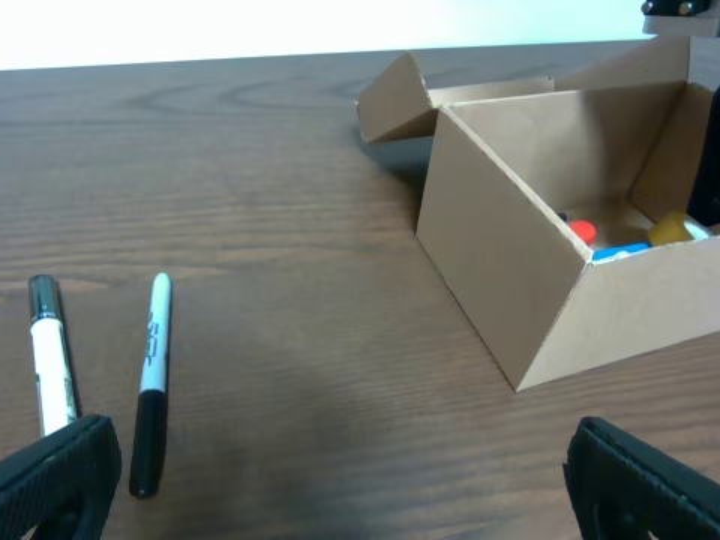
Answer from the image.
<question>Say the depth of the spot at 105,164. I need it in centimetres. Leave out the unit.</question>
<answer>39.2</answer>
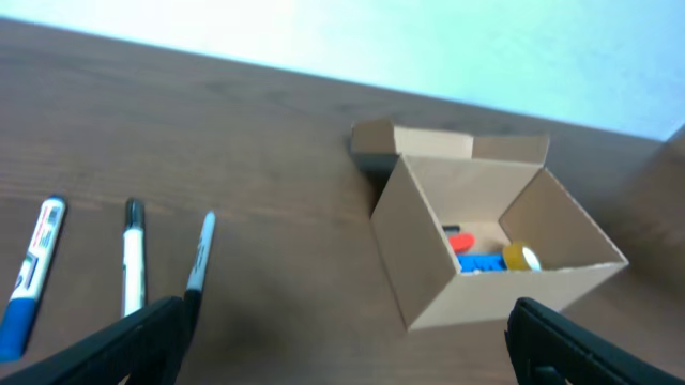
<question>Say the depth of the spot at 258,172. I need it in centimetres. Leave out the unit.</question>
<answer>41.5</answer>
